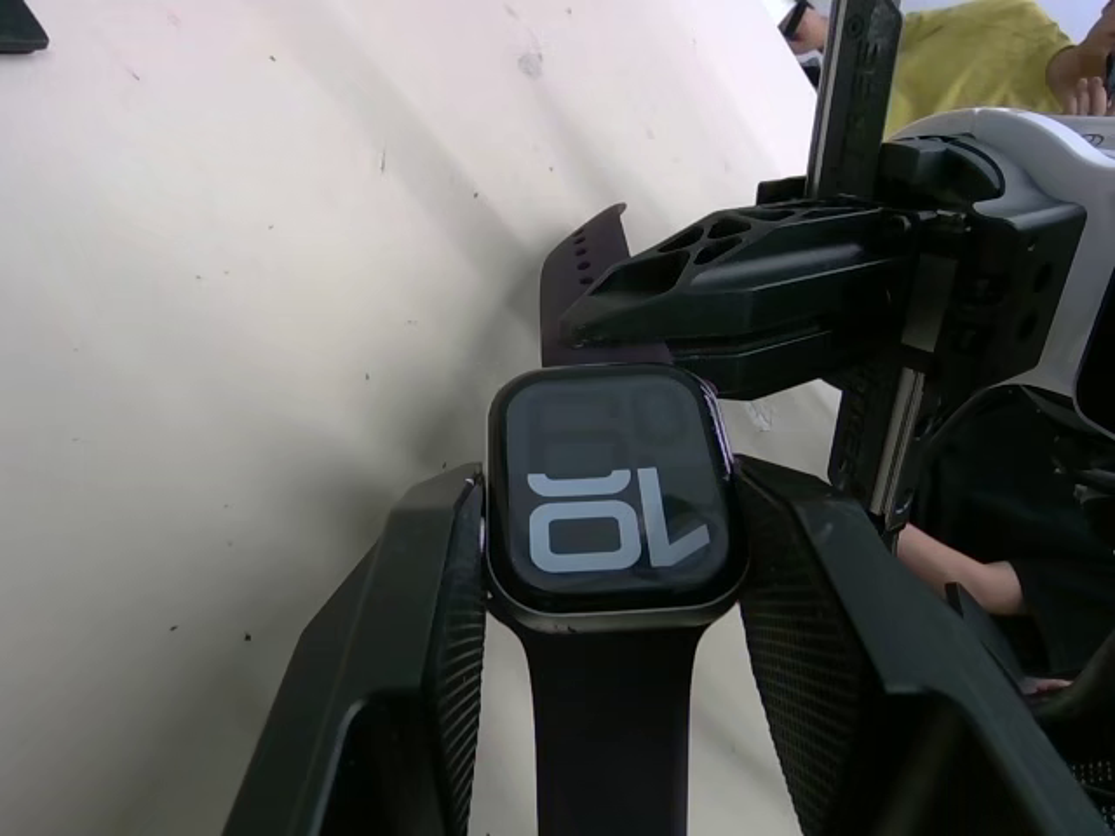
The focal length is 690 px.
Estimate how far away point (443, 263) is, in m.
0.20
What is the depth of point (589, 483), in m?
0.09
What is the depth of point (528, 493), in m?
0.09
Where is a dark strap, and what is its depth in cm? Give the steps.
Location: (610, 688)
Endpoints: (534, 733), (686, 732)
Apparent size = √((686 − 534)² + (733 − 732)²) = 152 px
Real size ≈ 2.0 cm
Distance from the camera = focal length × real size ÷ apparent size = 690 × 2.0 ÷ 152 = 9.1 cm
